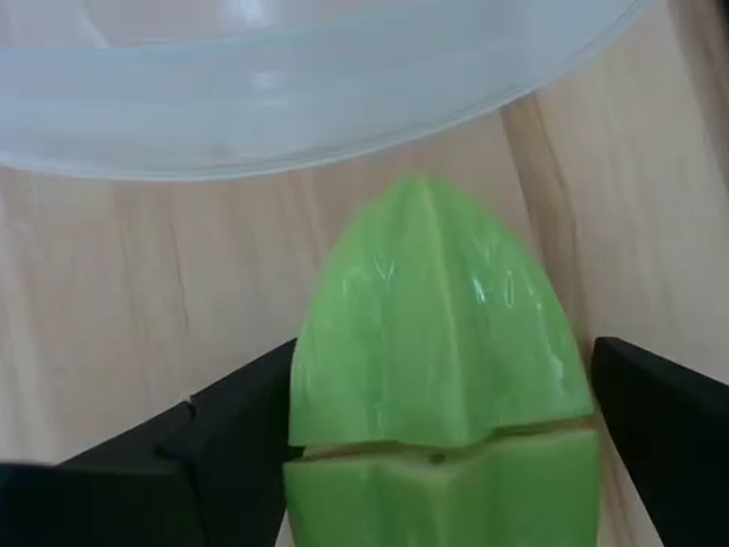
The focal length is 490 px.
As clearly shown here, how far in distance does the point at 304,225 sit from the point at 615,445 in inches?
3.05

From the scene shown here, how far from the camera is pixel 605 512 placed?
9.2 centimetres

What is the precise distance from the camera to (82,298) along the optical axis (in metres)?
0.104

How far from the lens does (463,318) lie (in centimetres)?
8.1

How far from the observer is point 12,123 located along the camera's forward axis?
0.110 metres

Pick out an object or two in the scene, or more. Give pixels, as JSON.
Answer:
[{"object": "tupperware", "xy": [274, 107]}]

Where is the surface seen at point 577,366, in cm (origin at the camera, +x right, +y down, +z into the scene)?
(3.6, 1.6, 8.0)

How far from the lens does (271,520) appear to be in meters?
0.088

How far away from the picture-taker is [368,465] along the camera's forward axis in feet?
0.255

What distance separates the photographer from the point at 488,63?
0.103 metres

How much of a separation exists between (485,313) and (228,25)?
0.272 ft

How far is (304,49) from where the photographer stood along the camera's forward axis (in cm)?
10.7

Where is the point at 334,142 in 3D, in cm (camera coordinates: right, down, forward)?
(-0.6, -2.8, 10.6)

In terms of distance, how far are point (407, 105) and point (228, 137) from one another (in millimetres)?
39

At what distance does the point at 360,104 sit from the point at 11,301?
0.082 m

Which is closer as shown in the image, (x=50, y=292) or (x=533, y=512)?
(x=533, y=512)
